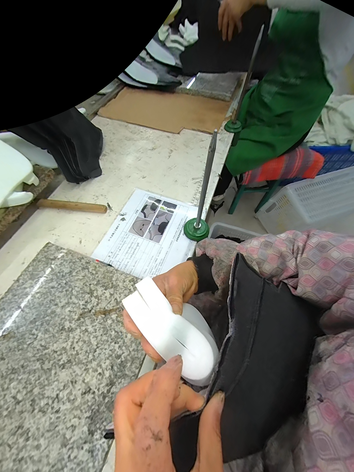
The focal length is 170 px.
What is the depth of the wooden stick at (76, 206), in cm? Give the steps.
Opposite edges: (37, 202), (107, 209)
Actual size ~ 18.4 cm
Apparent size = sqrt((107 - 37)**2 + (209 - 202)**2) = 70 px
Distance from the camera = focal length * actual size / apparent size = 170 * 18.4 / 70 = 44.7 cm
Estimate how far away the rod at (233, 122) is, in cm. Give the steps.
Opposite edges: (263, 26), (225, 130)
Actual size ~ 34.6 cm
Apparent size = sqrt((263 - 225)**2 + (130 - 26)**2) = 111 px
Distance from the camera = focal length * actual size / apparent size = 170 * 34.6 / 111 = 53.0 cm
